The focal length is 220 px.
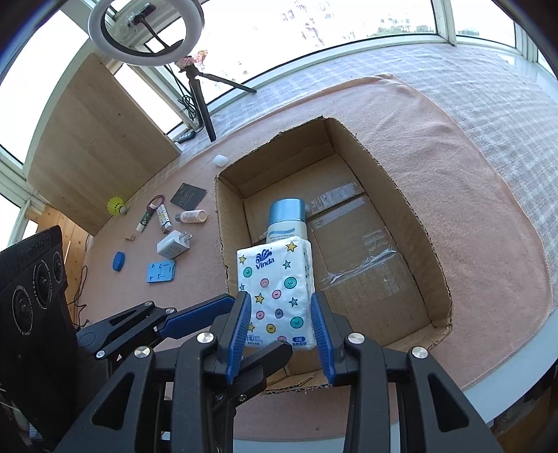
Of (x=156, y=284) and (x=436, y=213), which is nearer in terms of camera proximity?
(x=436, y=213)

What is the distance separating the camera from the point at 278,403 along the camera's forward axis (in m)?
0.187

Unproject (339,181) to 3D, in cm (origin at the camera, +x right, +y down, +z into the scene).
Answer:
(7.4, -7.6, 25.3)

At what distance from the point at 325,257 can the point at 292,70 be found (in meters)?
0.521

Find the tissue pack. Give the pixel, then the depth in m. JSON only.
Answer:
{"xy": [276, 289], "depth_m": 0.123}

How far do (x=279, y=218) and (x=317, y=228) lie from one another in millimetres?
46

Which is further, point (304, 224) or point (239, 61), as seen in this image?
point (239, 61)

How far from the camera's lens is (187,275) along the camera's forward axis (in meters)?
0.310

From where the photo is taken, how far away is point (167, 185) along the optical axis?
0.446m

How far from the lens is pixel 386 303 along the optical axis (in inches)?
7.12

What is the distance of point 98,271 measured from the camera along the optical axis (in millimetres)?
493

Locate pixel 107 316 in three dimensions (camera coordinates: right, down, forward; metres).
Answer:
(-0.435, 0.189, 0.389)

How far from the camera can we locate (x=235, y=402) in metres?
0.074

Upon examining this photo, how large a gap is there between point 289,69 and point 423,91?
1.148 feet

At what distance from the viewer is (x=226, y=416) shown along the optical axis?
0.215 ft

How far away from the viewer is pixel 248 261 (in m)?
0.139

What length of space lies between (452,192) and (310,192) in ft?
0.605

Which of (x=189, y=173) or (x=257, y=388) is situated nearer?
(x=257, y=388)
